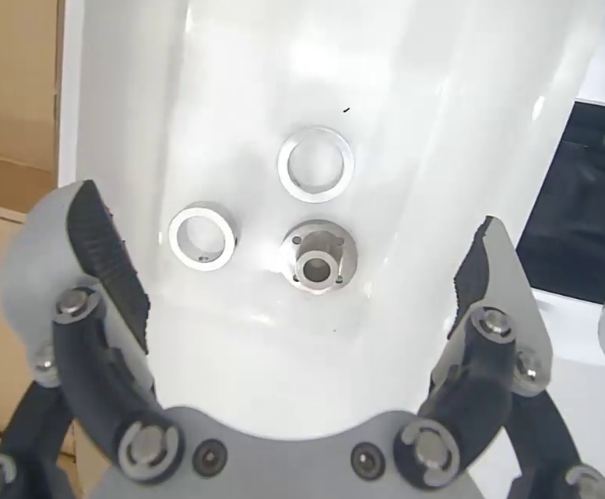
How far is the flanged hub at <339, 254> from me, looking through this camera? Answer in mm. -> 258 millimetres
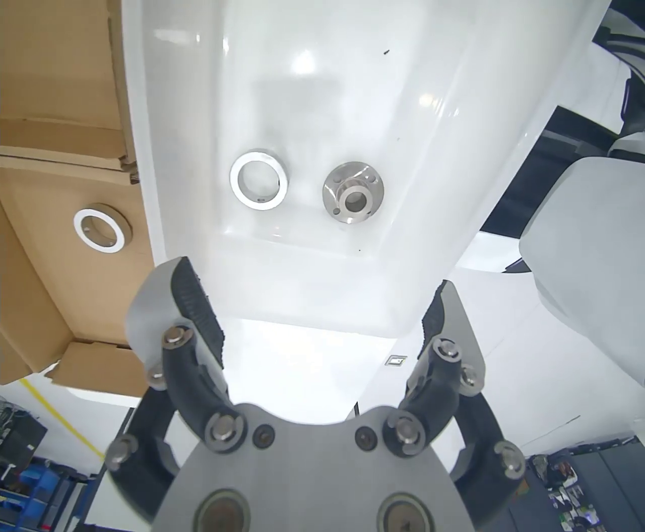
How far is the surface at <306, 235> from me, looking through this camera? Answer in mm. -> 253 millimetres
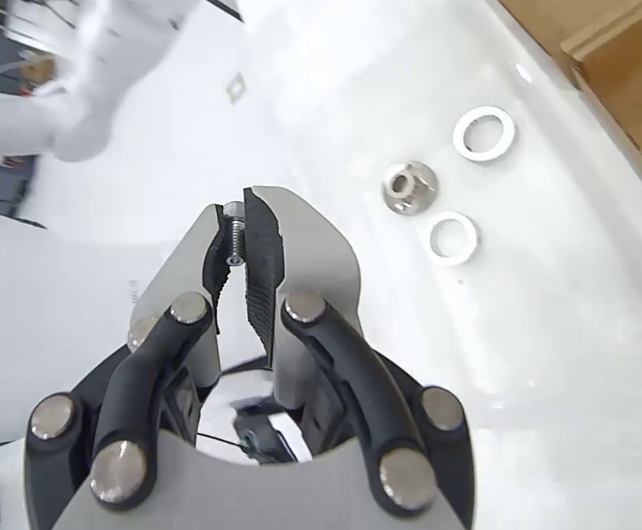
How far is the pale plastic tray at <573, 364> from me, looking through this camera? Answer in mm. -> 314 millimetres
